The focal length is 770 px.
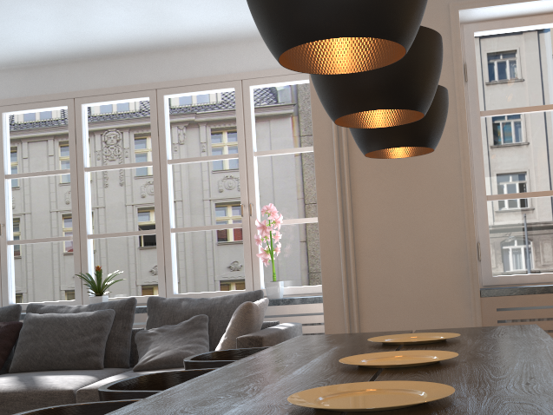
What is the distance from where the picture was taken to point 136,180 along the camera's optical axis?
6426 cm

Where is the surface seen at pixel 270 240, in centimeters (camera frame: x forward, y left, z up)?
(555, 4, -24)

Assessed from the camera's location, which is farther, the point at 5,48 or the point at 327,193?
the point at 5,48

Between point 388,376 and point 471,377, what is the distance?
0.74ft

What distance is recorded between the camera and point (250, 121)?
5844 millimetres

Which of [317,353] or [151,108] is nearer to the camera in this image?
[317,353]

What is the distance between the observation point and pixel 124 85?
612 cm

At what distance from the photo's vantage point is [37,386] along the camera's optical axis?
14.8ft

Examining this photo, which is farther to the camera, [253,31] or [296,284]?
[296,284]

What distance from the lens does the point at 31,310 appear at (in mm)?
5517

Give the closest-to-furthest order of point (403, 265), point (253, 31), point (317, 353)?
point (317, 353) → point (403, 265) → point (253, 31)

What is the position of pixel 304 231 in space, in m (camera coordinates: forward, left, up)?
(59.96, -2.19, -1.87)

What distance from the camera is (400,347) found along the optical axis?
2827 millimetres

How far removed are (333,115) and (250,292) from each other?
9.97 feet

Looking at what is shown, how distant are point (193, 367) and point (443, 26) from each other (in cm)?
277

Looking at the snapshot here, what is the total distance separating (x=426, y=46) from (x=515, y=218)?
53.3 m

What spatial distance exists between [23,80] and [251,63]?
1899 millimetres

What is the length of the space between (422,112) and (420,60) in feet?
0.53

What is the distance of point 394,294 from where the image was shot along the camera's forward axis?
179 inches

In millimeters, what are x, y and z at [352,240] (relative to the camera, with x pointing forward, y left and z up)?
(4602, -456, -202)

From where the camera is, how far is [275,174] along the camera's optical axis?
201ft

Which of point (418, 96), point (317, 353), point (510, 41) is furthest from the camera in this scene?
point (510, 41)

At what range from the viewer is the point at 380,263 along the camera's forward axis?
4.58 metres
